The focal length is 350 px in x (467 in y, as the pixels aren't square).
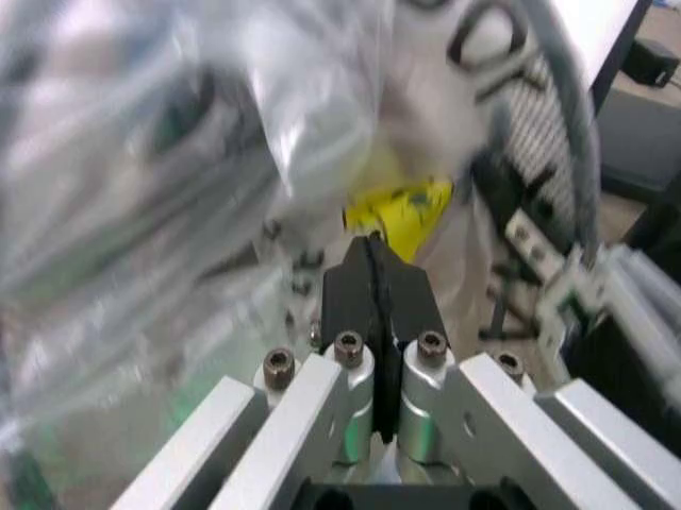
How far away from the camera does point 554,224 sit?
6.43 inches

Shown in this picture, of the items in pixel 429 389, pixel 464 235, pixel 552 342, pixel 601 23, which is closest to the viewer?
pixel 429 389

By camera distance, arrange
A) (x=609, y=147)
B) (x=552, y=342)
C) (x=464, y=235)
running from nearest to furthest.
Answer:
(x=552, y=342), (x=464, y=235), (x=609, y=147)

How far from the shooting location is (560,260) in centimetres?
15.9

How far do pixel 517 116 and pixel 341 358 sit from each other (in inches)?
5.31

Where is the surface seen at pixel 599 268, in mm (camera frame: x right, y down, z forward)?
(103, 3, 136)

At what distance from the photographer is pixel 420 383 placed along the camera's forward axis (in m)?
0.083

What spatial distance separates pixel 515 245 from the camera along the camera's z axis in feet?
0.584

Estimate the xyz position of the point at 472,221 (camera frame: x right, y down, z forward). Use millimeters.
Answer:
(75, -15, 193)

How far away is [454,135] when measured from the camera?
18.0 cm

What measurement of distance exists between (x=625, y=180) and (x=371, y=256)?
974 millimetres

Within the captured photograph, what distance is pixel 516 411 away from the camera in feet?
0.209

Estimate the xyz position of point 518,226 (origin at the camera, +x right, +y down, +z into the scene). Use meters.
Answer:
(0.092, -0.012, 0.176)

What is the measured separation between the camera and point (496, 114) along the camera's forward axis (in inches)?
6.72

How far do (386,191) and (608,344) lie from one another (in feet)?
0.331

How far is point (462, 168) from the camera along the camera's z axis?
0.620 feet

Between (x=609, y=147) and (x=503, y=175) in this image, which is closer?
(x=503, y=175)

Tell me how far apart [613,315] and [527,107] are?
77 mm

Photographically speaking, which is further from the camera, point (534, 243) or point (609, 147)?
point (609, 147)

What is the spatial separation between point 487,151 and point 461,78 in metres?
0.038

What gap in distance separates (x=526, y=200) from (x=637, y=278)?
0.060 meters

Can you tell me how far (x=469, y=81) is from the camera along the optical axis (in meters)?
0.163

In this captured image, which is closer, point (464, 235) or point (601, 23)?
point (464, 235)
